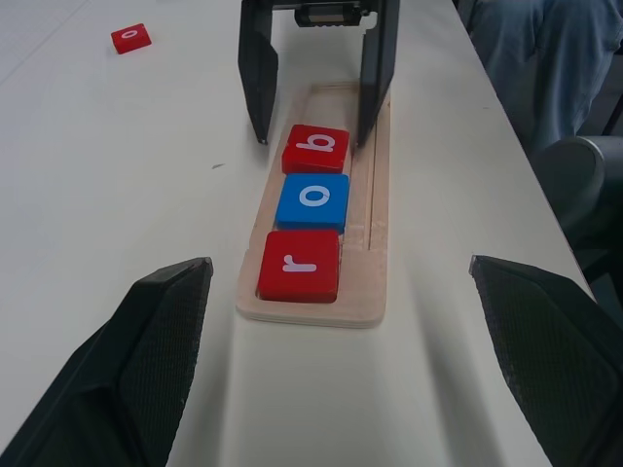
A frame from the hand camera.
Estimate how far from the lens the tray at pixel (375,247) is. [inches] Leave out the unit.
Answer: 6.0
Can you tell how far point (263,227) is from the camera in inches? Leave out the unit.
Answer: 6.4
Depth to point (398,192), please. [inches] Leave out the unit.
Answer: 7.2
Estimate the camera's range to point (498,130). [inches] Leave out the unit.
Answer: 8.0
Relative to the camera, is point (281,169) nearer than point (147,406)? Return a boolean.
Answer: False
